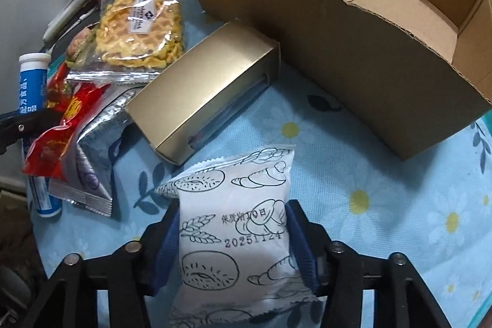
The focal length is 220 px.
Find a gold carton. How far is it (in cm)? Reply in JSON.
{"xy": [204, 90], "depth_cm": 12.3}
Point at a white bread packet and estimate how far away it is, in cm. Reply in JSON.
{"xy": [240, 234], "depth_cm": 9.4}
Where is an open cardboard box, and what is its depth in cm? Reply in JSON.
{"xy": [366, 19], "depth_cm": 6.7}
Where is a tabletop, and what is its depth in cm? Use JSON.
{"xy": [401, 205], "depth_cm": 11.4}
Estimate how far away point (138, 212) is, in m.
0.147
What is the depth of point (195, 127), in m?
0.129
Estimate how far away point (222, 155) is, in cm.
14.8
